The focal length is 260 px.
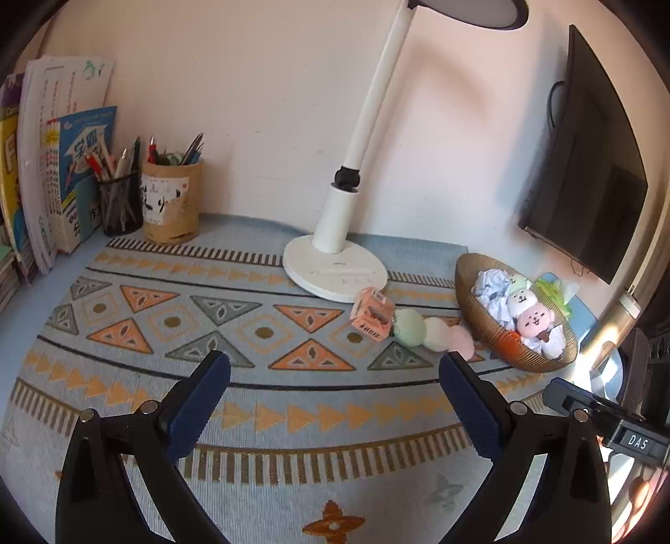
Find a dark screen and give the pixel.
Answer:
(586,168)

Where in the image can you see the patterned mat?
[176,327]

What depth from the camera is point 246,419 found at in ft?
0.569

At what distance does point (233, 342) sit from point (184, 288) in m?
0.100

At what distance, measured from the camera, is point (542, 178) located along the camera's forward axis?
334 mm

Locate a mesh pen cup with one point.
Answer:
(120, 203)

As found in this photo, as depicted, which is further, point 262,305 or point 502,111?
point 502,111

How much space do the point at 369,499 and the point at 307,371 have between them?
13.0 cm

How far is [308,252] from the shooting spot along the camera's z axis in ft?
1.215

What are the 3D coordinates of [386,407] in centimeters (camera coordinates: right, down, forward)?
(5.0, 11.9, 21.5)

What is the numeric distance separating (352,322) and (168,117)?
410 millimetres

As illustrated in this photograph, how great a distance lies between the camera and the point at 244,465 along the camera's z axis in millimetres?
141

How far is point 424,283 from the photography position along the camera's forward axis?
1.394ft

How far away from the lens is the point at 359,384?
0.757 ft

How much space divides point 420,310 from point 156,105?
52.4 cm

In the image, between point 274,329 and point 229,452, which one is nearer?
point 229,452

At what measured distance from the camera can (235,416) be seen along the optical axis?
17.2 cm

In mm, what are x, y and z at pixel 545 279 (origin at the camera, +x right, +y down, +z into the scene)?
(630, -1, 571)

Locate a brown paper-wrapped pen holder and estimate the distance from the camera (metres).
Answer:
(172,203), 0.288 metres

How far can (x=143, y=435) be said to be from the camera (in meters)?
0.047

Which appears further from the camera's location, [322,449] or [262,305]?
[262,305]
